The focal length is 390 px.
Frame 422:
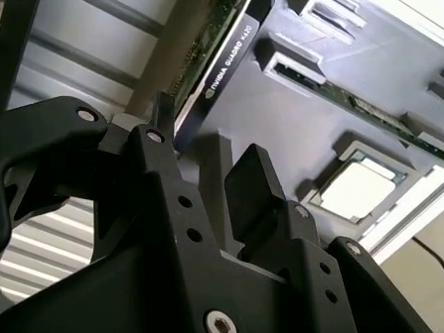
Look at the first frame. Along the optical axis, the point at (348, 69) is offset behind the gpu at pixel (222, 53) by 8.4 cm.
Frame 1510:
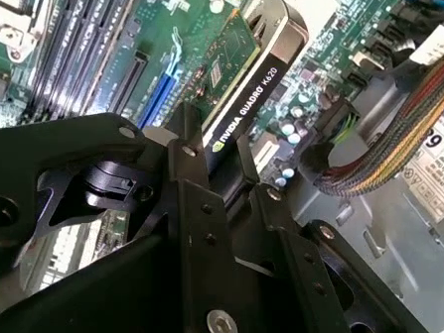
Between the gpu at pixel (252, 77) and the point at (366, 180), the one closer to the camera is the gpu at pixel (252, 77).
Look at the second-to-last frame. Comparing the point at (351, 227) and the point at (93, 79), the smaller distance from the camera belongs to the point at (93, 79).
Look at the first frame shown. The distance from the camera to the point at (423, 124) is 27.5 cm.
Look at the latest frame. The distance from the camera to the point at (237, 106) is 13.5 cm.
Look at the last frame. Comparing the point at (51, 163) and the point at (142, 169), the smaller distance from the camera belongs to the point at (51, 163).
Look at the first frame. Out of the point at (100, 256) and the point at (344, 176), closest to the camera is the point at (100, 256).
